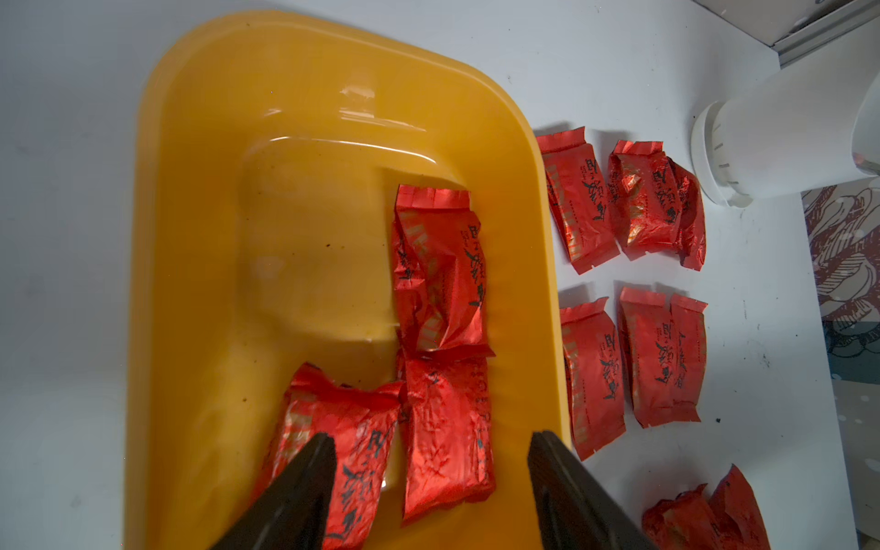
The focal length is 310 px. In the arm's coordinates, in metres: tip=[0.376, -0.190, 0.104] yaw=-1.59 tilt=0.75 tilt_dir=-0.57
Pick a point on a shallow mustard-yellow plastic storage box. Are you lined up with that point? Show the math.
Shallow mustard-yellow plastic storage box: pixel (298, 113)
Spot straight below the gripper: (378, 396)
Gap right in the image ~ -0.044 m
Gap up in the image ~ 0.132 m
Image right, in the arm's axes = (cos(yaw), sin(yaw)) = (cos(-1.59), sin(-1.59)) = (-0.019, -1.000)
Image up, in the arm's axes = (-sin(yaw), cos(yaw)) = (1.000, -0.019)
Move = gap right * image right + gap up * image up = -0.044 * (-0.019, -1.000) + 0.132 * (1.000, -0.019) = (0.133, 0.041) m
New position = tip + move = (0.376, -0.190) + (0.133, 0.041) = (0.509, -0.149) m
Distance to move = sqrt(0.133**2 + 0.041**2) = 0.139 m
Lined up (within 0.02 m)? 0.139 >= 0.02, so no
